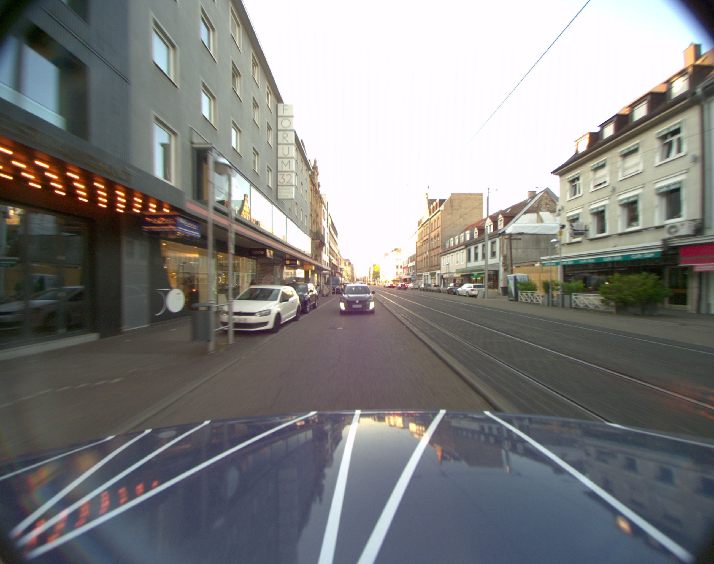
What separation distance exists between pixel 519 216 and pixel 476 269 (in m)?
7.52

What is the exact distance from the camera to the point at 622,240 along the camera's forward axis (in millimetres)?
15590

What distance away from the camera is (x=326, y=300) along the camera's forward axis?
75.9ft

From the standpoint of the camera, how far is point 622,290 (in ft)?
38.5

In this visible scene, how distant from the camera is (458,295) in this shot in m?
30.6

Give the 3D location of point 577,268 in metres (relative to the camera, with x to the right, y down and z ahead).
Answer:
(16.51, -1.24, 18.86)

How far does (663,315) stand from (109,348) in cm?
2191

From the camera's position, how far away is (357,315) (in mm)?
12636

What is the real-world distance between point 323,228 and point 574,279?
35.8m

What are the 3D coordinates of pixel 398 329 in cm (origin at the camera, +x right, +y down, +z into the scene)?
(138, 155, 868)

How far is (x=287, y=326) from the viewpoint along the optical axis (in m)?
9.60

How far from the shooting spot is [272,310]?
7620 millimetres

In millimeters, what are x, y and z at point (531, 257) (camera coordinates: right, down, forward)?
(19653, -3062, 28489)

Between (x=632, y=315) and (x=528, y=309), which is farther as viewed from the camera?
(x=528, y=309)

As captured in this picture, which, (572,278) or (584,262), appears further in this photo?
(572,278)

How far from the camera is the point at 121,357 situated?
218 inches

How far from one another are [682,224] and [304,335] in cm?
1857

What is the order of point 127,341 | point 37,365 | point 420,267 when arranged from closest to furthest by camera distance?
point 37,365, point 127,341, point 420,267

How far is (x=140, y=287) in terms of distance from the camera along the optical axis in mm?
7528

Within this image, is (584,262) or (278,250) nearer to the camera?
(278,250)

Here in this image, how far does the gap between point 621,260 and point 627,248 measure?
2.22 ft

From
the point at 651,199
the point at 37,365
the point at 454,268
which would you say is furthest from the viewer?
the point at 454,268

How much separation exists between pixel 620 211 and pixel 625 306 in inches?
304
